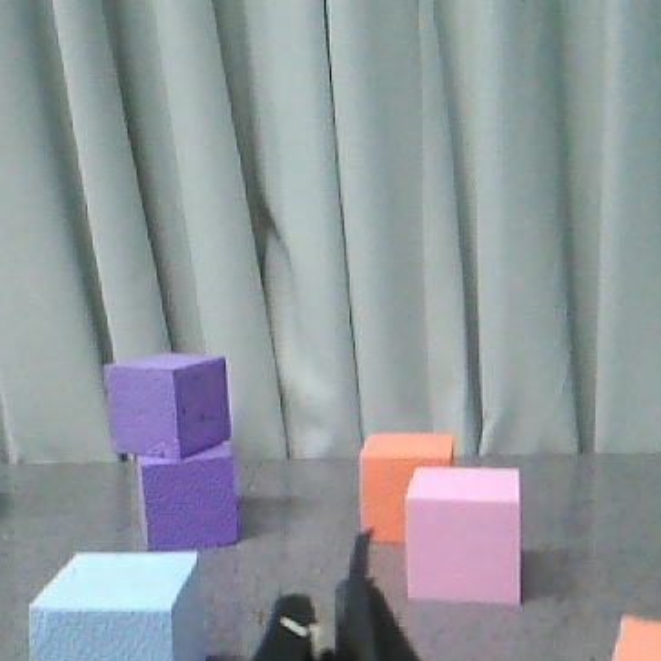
Before the grasp: does the pink cube at pixel (463, 518) fit within a 1 inch grip aperture? -> no
